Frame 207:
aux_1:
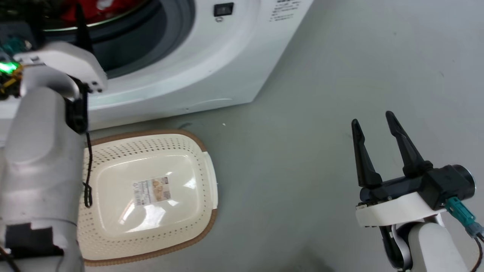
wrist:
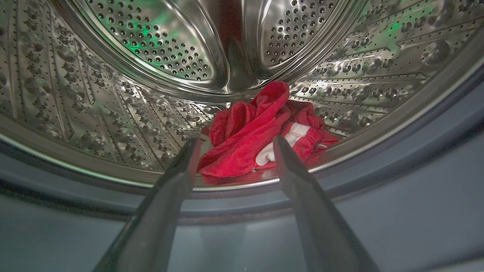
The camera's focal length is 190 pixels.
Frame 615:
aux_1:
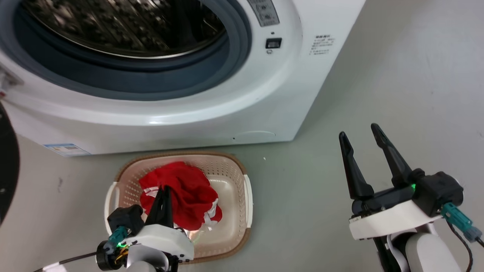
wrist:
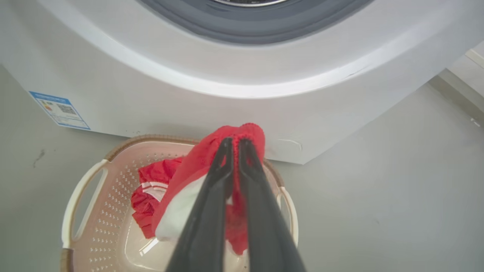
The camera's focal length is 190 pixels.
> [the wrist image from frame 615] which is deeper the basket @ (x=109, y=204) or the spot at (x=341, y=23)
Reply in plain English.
Comparing the basket @ (x=109, y=204) with the spot at (x=341, y=23), the object at greater depth is the basket @ (x=109, y=204).
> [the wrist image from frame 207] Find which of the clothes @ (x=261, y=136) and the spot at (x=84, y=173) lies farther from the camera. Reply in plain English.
Comparing how far the clothes @ (x=261, y=136) and the spot at (x=84, y=173) are from the camera, the farther is the clothes @ (x=261, y=136).
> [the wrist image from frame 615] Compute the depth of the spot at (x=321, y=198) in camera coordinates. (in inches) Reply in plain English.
The depth of the spot at (x=321, y=198) is 20.4in.
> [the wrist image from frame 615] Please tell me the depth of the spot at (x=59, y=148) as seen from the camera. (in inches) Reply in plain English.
Seen from the camera, the spot at (x=59, y=148) lies at a depth of 15.9in.
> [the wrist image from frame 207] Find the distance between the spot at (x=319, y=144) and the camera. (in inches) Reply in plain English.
The distance from the camera to the spot at (x=319, y=144) comes out to 7.9in.
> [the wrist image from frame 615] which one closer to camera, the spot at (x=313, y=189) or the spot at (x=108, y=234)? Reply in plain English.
The nearer to the camera, of the spot at (x=313, y=189) and the spot at (x=108, y=234), is the spot at (x=108, y=234).
